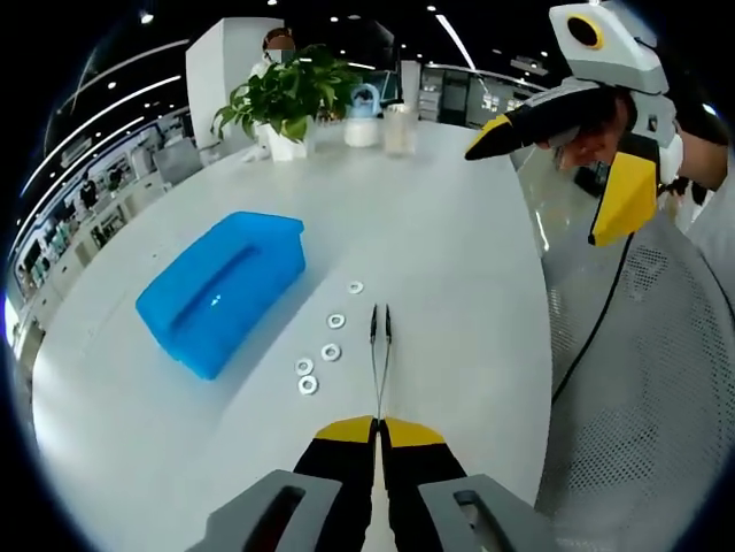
Camera-to-tweezers near x=388, y=331 range?
=> 8.1 in
Taking 21 in as the threshold, is the spot at x=434, y=242 beyond it from the camera? Answer yes or no.
=> no
What's the as-the-crow-flies distance from the spot at x=301, y=153 to the tweezers near x=388, y=331?
=> 24.4 in
Is the distance from the camera to the spot at x=195, y=316 greater than the distance to the spot at x=318, y=372? Answer yes or no.
=> yes
Compute the depth of the spot at x=376, y=263 in camera coordinates.
=> 10.5 in
Along the viewing direction, how far away is the spot at x=285, y=377?
=> 7.0 in
the depth at the spot at x=301, y=153?
=> 22.8 in
